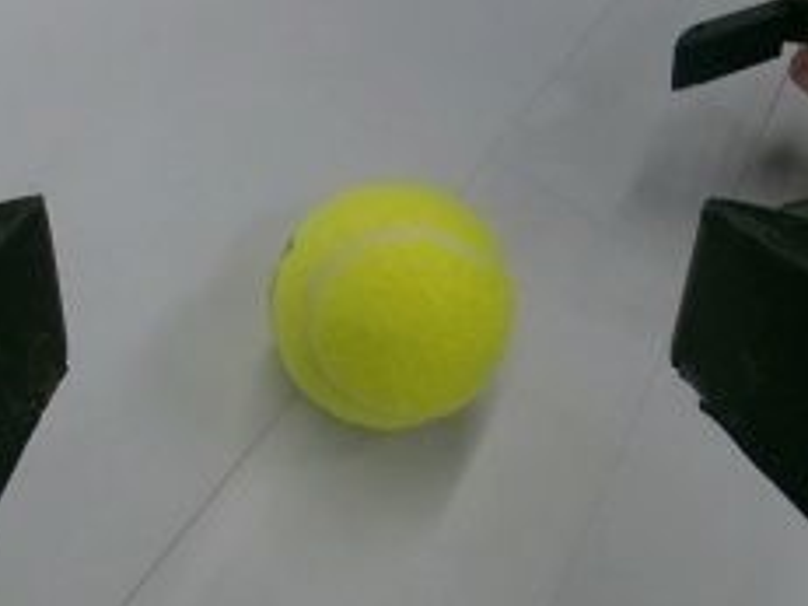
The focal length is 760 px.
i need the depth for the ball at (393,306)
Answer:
Looks like 18.0 cm.
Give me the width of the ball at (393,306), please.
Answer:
The ball at (393,306): about 6.2 cm.
